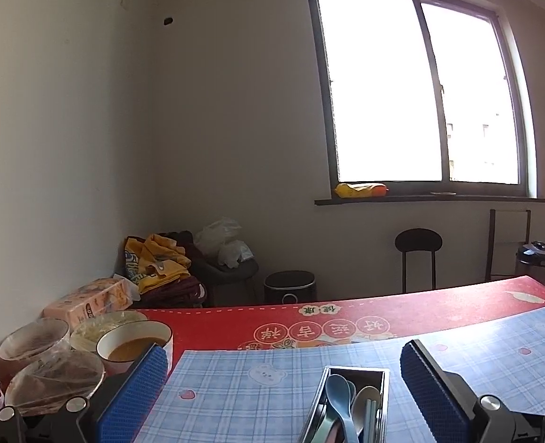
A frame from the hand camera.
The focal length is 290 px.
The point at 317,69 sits 1323 mm from the camera.
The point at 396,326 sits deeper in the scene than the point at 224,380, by 114 mm.
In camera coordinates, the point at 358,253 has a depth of 1397 mm.
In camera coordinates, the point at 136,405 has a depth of 73 mm.
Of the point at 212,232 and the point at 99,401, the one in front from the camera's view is the point at 99,401.
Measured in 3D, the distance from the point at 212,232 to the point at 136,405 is 1165 mm.
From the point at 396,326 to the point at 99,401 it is 595 mm.
